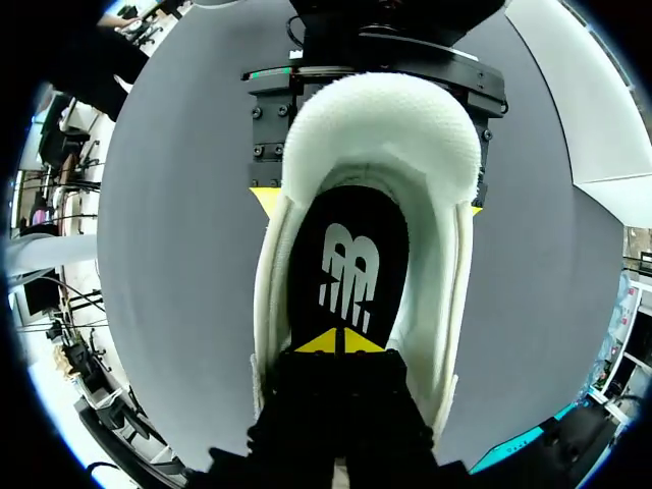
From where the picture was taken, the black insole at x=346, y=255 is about 106 mm away.
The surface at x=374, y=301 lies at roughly 109 mm from the camera.
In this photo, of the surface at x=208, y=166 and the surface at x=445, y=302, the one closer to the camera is the surface at x=445, y=302.
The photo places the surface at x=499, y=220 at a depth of 140 mm.
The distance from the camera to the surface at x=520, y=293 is 144 mm.
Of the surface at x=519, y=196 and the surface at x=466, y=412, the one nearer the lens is the surface at x=519, y=196.
